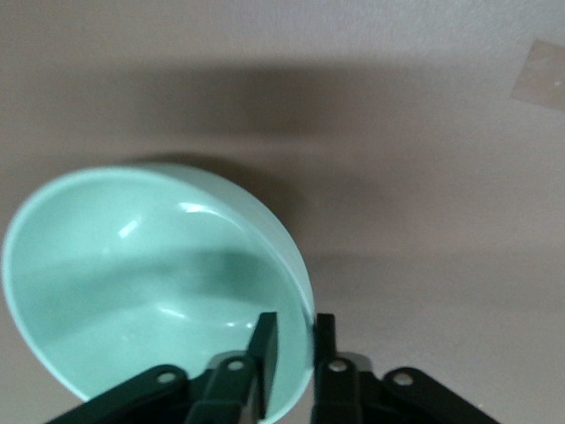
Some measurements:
### Give me the depth of the green bowl at pixel (152, 274). I need it in mm. No need to be exact. Don't use digits.
Two hundred one millimetres

### From the hand camera, give the green bowl at pixel (152, 274)'s vertical offset from the gripper centerline. I need it in mm. No need to be exact. Don't use digits.
Up by fourteen millimetres

### Q: lateral offset of the green bowl at pixel (152, 274) from the end effector's fingertips. I need it in mm. No need to be exact. Don't use digits.
Left by seventy-eight millimetres

